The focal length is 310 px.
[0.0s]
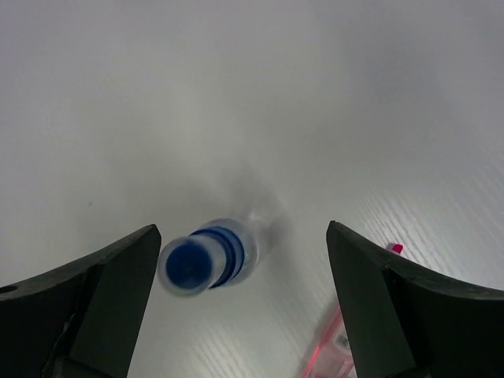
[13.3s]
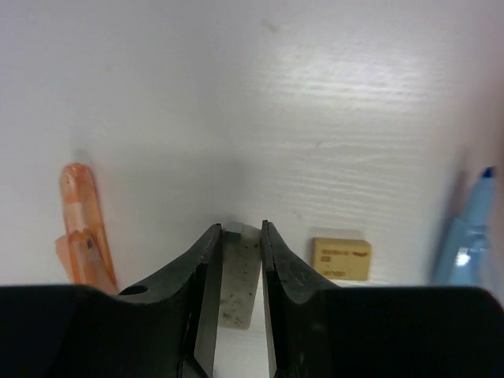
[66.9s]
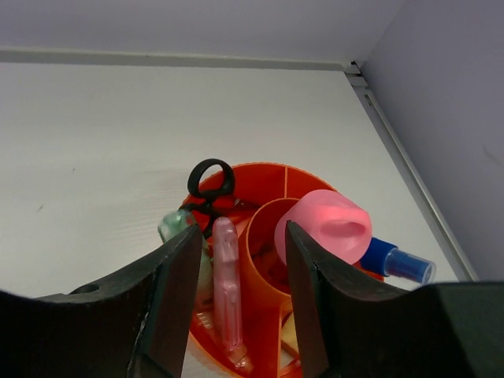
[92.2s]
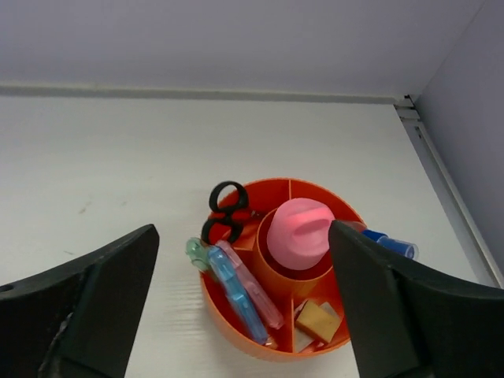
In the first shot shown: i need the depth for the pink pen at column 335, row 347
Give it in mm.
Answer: About 195 mm.
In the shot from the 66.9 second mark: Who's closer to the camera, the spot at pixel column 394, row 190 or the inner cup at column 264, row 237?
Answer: Should be the inner cup at column 264, row 237.
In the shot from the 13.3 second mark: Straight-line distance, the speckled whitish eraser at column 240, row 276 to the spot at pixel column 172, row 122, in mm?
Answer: Roughly 96 mm in a straight line.
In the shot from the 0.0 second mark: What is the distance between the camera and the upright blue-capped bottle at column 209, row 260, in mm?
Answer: 95 mm, roughly.
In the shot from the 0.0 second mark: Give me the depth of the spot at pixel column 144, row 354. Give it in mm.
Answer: Maybe 216 mm.
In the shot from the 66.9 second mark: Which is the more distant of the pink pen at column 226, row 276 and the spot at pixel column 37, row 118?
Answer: The spot at pixel column 37, row 118, it's more distant.
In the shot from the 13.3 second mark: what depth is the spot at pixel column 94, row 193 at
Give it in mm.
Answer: 185 mm or so.
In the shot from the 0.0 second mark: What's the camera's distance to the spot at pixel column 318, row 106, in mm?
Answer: 218 mm, roughly.
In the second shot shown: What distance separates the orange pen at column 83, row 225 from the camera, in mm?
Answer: Estimated at 179 mm.
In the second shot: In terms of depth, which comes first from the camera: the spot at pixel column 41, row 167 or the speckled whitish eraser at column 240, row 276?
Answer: The speckled whitish eraser at column 240, row 276 is closest.
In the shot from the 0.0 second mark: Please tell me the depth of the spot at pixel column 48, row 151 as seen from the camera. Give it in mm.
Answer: I'd say 242 mm.
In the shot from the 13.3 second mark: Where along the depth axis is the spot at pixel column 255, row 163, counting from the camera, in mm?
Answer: Somewhere near 183 mm.
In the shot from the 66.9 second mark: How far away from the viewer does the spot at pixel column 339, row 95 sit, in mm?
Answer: About 456 mm from the camera.
